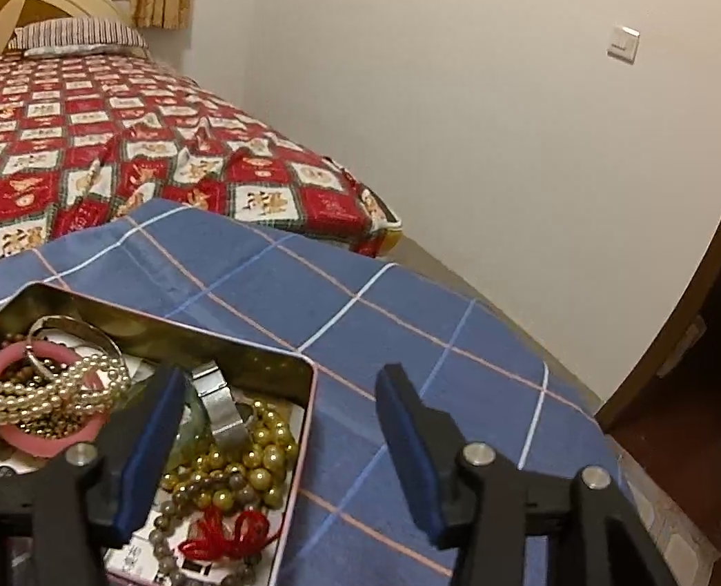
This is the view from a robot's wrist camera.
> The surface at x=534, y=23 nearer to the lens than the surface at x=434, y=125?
yes
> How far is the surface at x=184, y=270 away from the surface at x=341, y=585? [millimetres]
270
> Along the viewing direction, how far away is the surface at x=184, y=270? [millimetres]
333
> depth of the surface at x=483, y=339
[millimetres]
375
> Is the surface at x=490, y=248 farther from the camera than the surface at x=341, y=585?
yes
